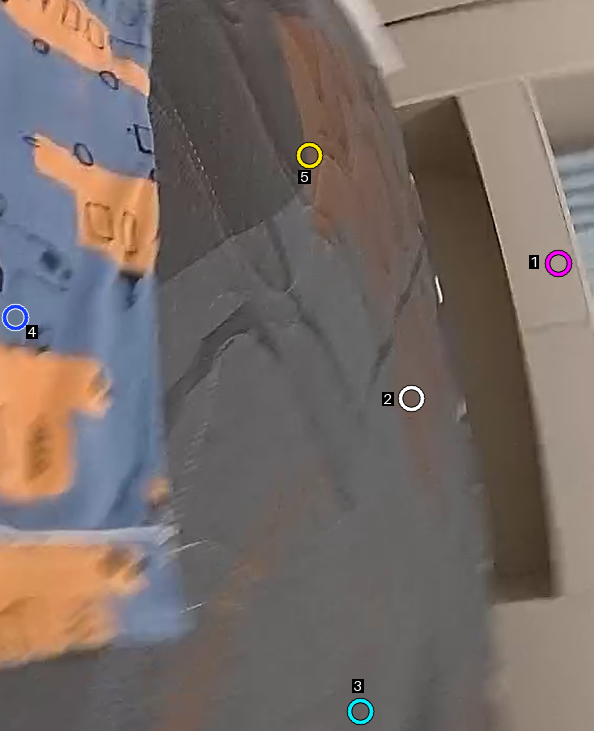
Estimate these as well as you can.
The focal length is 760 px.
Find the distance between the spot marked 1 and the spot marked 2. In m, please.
1.168 metres
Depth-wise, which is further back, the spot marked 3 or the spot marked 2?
the spot marked 2
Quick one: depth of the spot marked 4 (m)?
0.202 metres
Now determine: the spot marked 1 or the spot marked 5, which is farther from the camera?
the spot marked 1
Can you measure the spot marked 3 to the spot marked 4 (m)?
0.406 metres
